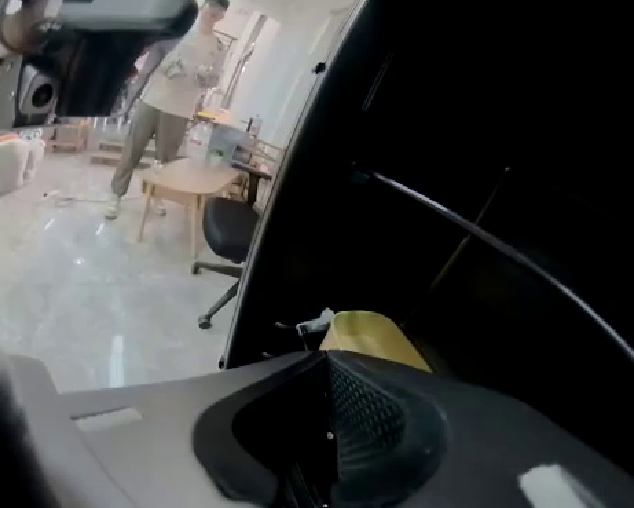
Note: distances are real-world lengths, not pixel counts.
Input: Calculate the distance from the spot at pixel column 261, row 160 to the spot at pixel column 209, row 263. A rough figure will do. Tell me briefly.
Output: 131 centimeters
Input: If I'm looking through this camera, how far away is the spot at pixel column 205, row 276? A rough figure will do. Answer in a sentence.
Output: That's 116 centimeters.
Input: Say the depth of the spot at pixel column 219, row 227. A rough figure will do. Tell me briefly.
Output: Depth: 77 centimeters.
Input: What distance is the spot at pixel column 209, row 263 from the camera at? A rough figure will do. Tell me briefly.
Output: 116 centimeters or so.
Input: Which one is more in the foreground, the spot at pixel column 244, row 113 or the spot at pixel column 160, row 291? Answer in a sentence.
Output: Pretty sure it's the spot at pixel column 160, row 291.
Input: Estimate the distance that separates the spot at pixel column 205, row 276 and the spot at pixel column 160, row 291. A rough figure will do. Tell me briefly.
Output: Just about 28 centimeters.
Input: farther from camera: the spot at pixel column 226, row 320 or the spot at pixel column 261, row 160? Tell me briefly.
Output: Looks like the spot at pixel column 261, row 160.
